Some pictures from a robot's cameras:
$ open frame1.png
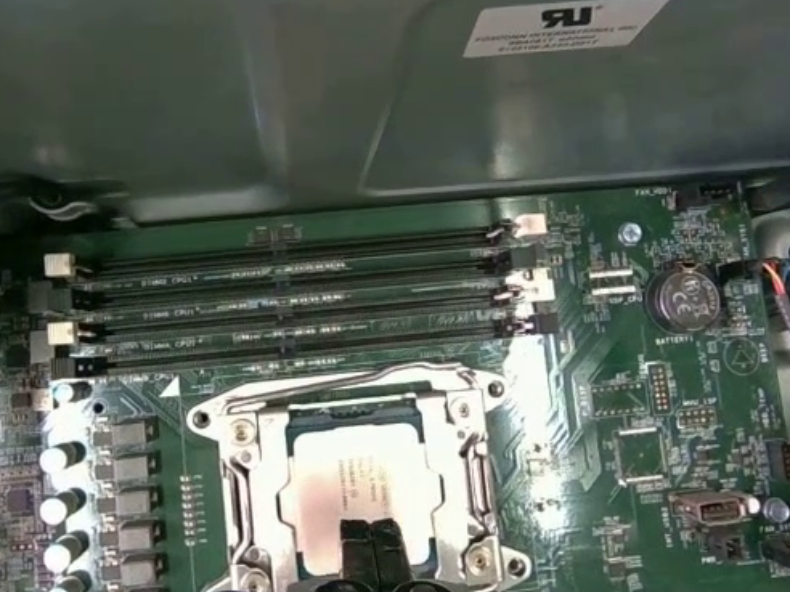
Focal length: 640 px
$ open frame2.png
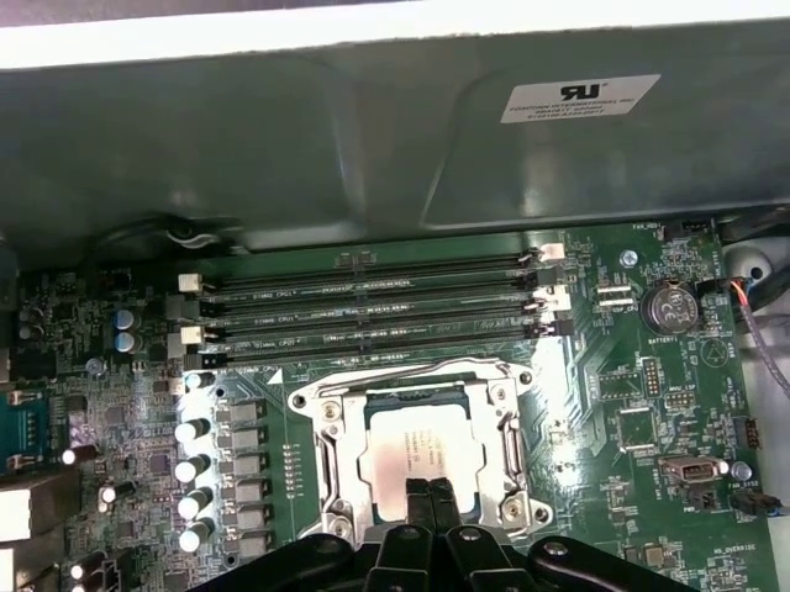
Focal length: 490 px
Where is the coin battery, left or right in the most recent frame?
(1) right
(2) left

1

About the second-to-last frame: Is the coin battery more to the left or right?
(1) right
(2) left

1

